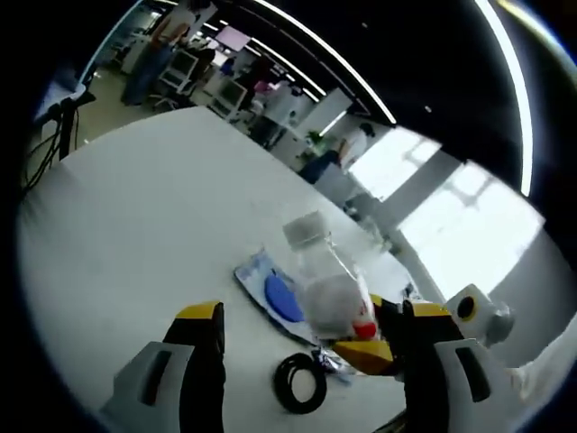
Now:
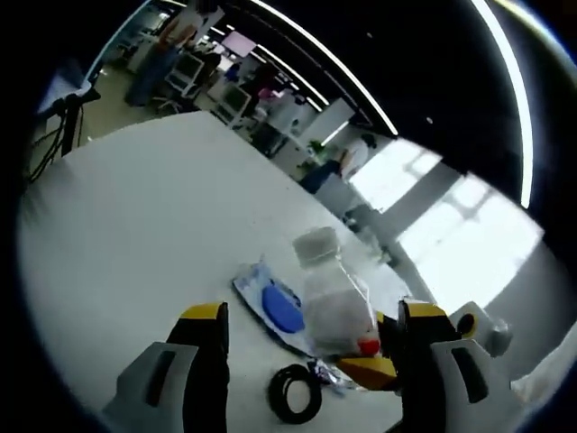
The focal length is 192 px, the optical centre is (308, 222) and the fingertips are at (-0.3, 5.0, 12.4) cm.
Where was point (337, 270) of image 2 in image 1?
[327, 254]
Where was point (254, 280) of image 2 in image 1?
[256, 270]
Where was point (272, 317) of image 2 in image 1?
[275, 307]
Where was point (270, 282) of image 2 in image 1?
[271, 272]
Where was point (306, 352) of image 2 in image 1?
[309, 340]
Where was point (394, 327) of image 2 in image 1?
[393, 310]
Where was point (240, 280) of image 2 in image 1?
[241, 270]
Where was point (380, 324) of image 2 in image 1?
[378, 307]
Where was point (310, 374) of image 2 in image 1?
[314, 363]
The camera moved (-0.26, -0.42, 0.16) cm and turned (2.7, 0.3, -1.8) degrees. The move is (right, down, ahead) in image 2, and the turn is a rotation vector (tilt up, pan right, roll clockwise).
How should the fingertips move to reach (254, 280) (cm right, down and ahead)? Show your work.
Match in image 1: (256, 270)
Lens distortion: small
Without the rotation = (256, 270) rotated by (-2.7, -0.3, 1.8) degrees = (253, 278)
Shift in y = 278 - 280 = -2 px, too small to triangulate
Depth by eye: about 33.5 cm
Right of the camera: about -9.9 cm
Down from the camera: about 10.6 cm
Offset = (right, down, depth) - fingertips = (-9.9, 10.6, 33.5) - (-0.3, 5.0, 12.4) = (-9.6, 5.6, 21.1) cm
Between the fingers? no
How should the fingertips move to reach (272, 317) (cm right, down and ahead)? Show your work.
Match in image 1: (275, 307)
Lens distortion: small
Without the rotation = (275, 307) rotated by (-2.7, -0.3, 1.8) degrees = (270, 317)
Shift in x = 270 - 272 = -2 px, too small to triangulate
Depth by eye: about 30.3 cm
Right of the camera: about -6.2 cm
Down from the camera: about 16.7 cm
Offset = (right, down, depth) - fingertips = (-6.2, 16.7, 30.3) - (-0.3, 5.0, 12.4) = (-5.9, 11.7, 17.9) cm
Between the fingers? no
